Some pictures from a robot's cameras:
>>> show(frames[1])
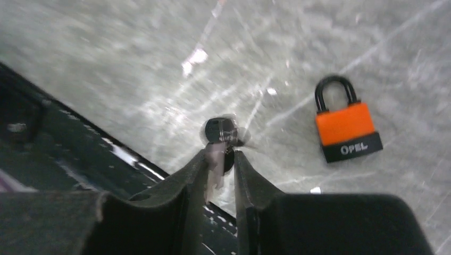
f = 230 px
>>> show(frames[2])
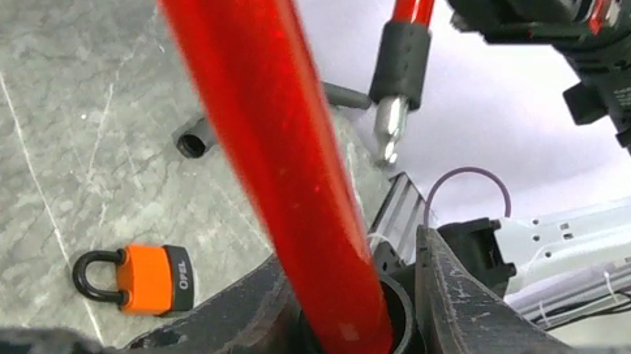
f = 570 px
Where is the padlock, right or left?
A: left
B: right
A
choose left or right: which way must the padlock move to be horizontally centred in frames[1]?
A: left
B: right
A
